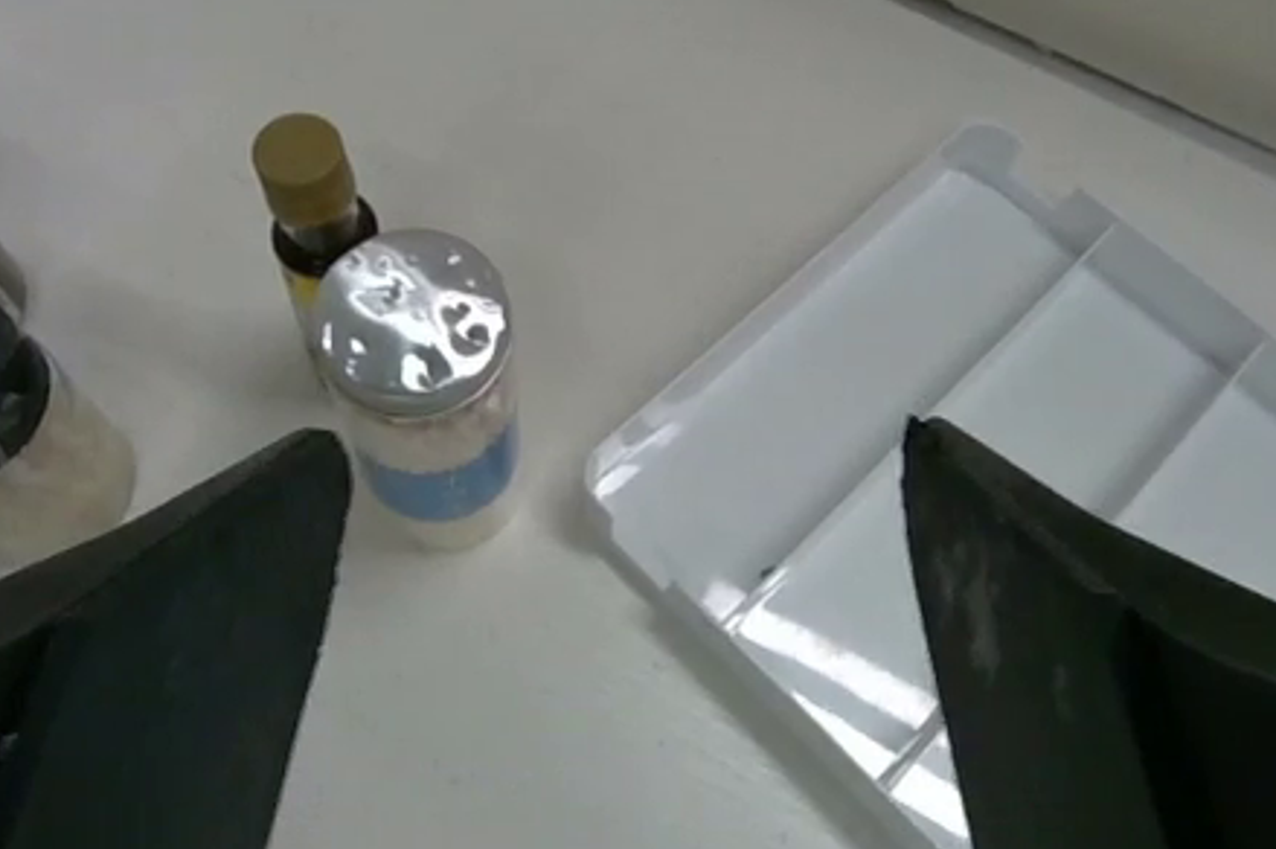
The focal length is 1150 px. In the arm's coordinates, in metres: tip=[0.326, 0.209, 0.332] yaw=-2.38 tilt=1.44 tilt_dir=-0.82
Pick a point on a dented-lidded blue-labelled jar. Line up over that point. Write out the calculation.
Dented-lidded blue-labelled jar: at (414, 335)
Going straight down, the gripper lands at: (581, 812)
Offset right in the picture ≈ -0.053 m
Offset up in the picture ≈ 0.103 m
Picture right, in the arm's axes = (cos(yaw), sin(yaw)) = (cos(-2.38), sin(-2.38)) = (-0.724, -0.690)
Picture up, in the arm's axes = (-sin(yaw), cos(yaw)) = (0.690, -0.724)
Move = offset right * picture right + offset up * picture up = -0.053 * (-0.724, -0.690) + 0.103 * (0.690, -0.724) = (0.109, -0.038) m
Goal = tip + move = (0.326, 0.209) + (0.109, -0.038) = (0.435, 0.171) m
Distance to move = sqrt(0.109^2 + (-0.038)^2) = 0.115 m
Lined up to begin with (within 0.02 m)? 0.115 >= 0.02, so no
